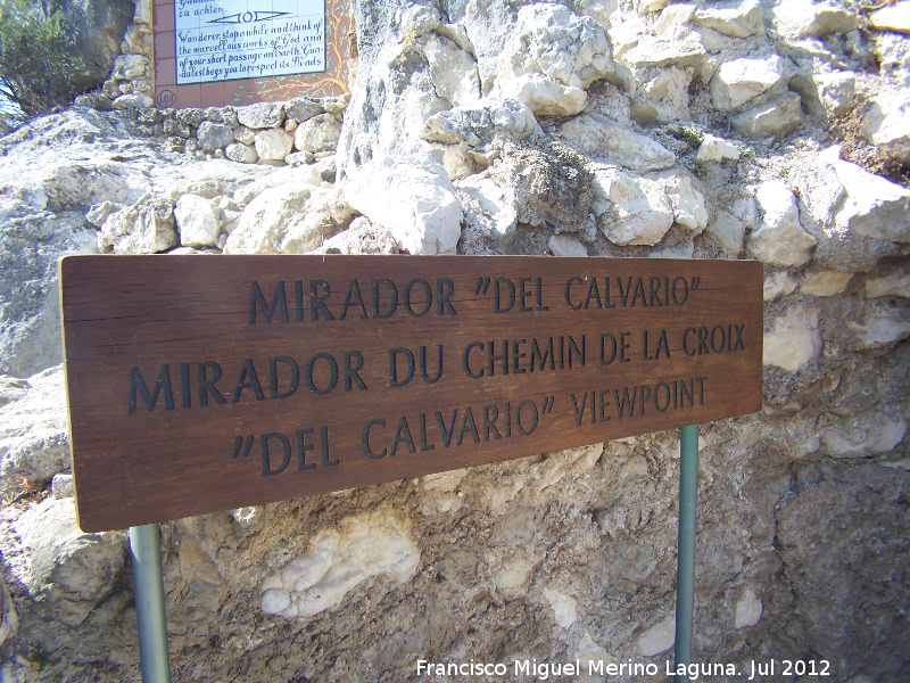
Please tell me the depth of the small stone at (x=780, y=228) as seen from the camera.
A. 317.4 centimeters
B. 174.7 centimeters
B
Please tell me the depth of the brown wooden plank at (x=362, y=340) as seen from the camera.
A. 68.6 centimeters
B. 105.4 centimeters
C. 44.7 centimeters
B
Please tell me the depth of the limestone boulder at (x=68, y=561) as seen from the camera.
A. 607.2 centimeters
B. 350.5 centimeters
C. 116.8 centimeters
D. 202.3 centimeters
C
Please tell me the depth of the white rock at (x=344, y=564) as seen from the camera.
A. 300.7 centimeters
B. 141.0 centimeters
B
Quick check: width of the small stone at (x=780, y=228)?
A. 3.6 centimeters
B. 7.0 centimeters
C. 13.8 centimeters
C
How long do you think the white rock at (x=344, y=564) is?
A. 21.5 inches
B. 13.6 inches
B
